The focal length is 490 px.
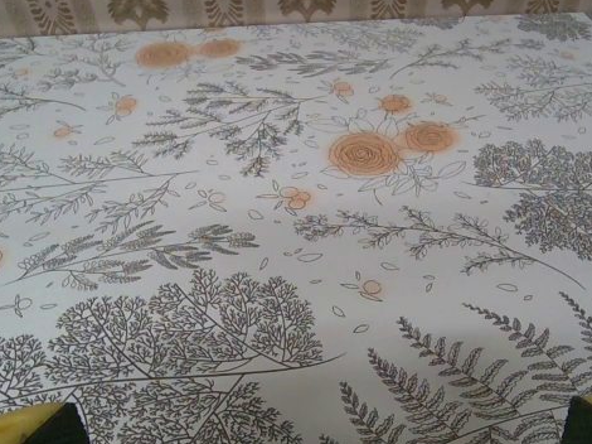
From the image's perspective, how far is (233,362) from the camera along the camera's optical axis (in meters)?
0.19

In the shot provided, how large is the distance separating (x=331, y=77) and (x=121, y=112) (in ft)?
0.45

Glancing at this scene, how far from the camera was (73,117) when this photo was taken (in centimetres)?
31.1

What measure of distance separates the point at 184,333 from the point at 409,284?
0.318ft

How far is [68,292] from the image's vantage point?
0.710ft

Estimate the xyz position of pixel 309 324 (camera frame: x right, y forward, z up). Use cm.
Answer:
(0.6, 20.0, -4.2)

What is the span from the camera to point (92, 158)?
0.28 m

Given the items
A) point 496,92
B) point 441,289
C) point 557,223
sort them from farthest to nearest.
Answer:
1. point 496,92
2. point 557,223
3. point 441,289

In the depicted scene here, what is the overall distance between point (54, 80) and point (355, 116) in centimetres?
20.8

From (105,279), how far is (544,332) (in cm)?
18.8

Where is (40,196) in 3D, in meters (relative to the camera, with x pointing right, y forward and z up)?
(-0.132, 0.261, 0.013)

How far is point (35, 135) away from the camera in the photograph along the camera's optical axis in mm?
299

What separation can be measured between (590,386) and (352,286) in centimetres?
9.9

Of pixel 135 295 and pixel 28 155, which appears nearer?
pixel 135 295

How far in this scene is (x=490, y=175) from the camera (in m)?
0.26

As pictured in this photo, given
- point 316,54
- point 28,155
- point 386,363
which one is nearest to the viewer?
point 386,363

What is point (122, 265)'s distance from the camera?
22.6cm

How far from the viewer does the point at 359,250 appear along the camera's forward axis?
22.6 cm

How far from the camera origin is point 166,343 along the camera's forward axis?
196 mm

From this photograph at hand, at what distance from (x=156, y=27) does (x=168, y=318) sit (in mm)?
314

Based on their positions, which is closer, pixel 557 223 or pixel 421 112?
pixel 557 223

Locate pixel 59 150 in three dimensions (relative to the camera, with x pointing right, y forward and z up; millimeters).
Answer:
(-135, 289, 41)
